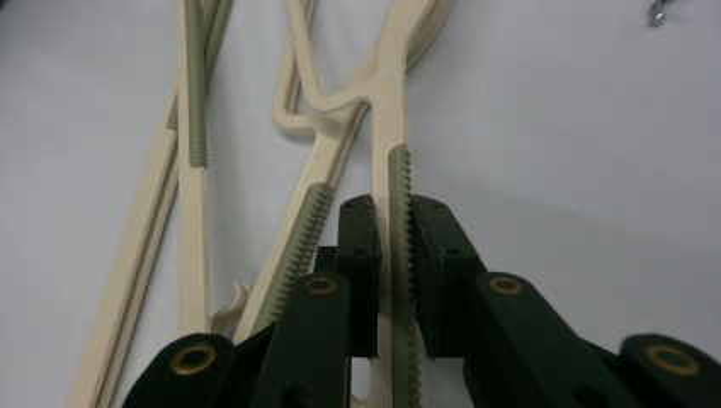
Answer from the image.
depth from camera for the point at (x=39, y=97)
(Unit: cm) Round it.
roughly 21 centimeters
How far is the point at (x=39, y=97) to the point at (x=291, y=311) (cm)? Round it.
roughly 24 centimeters
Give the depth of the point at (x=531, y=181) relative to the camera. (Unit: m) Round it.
roughly 0.12 meters
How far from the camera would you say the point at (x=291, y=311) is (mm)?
roughly 60 millimeters
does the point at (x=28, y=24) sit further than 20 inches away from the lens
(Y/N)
N
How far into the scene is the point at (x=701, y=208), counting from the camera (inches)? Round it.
roughly 4 inches
